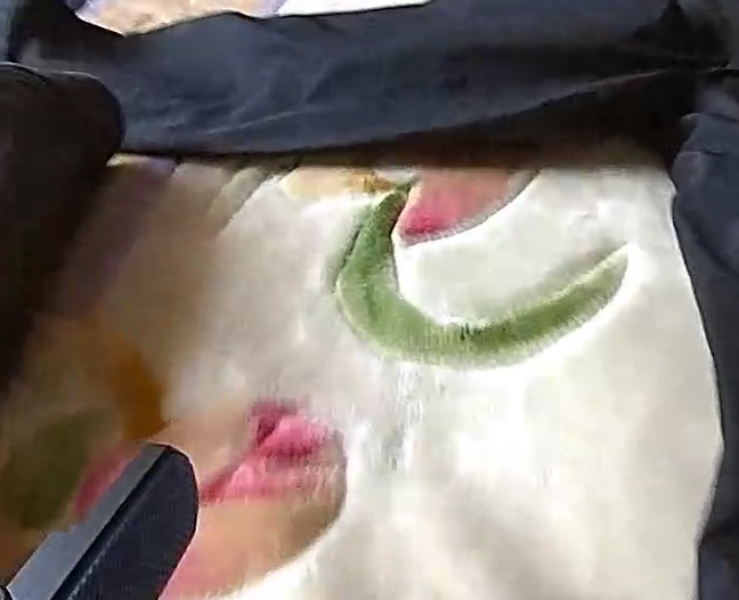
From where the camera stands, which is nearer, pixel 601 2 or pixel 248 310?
pixel 248 310

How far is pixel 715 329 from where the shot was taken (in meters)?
0.193

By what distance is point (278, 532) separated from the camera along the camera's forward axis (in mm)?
178

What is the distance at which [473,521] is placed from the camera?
178 millimetres

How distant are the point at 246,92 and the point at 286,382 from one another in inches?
6.40

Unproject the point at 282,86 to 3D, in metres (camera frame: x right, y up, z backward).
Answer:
(-0.043, 0.098, -0.315)

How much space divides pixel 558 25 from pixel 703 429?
7.62 inches

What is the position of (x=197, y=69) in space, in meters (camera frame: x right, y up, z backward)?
(-0.091, 0.115, -0.338)

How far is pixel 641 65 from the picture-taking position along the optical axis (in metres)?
0.277

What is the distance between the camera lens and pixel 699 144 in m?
0.251

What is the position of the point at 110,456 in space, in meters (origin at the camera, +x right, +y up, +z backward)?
(-0.080, -0.048, -0.200)

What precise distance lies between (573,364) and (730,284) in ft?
0.187

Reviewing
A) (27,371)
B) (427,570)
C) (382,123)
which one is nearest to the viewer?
(427,570)

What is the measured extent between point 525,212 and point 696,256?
0.225 ft

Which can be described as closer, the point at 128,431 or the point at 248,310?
the point at 128,431

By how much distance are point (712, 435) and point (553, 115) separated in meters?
0.152

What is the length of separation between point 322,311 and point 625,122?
15.5 centimetres

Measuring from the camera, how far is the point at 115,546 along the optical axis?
87 millimetres

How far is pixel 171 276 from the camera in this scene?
0.254m

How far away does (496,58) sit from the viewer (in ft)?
0.956

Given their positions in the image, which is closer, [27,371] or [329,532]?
[329,532]

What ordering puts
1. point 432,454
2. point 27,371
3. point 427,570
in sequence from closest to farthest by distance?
point 427,570 → point 432,454 → point 27,371

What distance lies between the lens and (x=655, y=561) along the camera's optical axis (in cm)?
16.3
